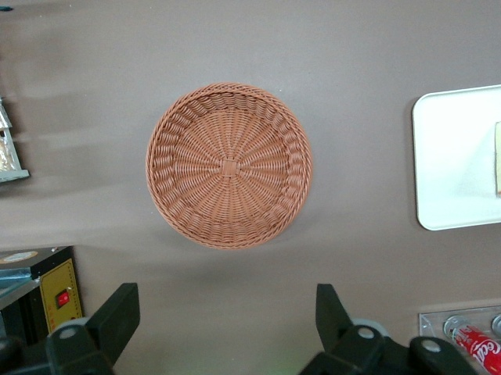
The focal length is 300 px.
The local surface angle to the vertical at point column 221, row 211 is 86°.
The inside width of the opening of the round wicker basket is 27.7 centimetres.
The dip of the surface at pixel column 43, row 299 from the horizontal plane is 87°.
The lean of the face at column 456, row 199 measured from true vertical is 89°.
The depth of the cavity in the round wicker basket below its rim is 4.2 centimetres.
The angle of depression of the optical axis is 83°.
